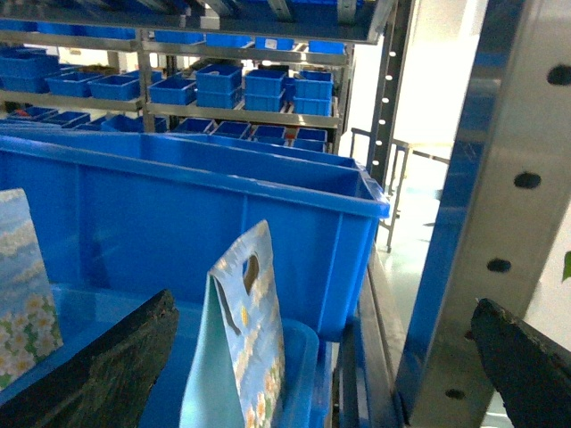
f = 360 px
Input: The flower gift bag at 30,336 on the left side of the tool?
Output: Yes
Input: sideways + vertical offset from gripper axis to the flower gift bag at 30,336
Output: Left by 244 millimeters; down by 174 millimeters
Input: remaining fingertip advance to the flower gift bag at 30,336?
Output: Around 139 millimeters
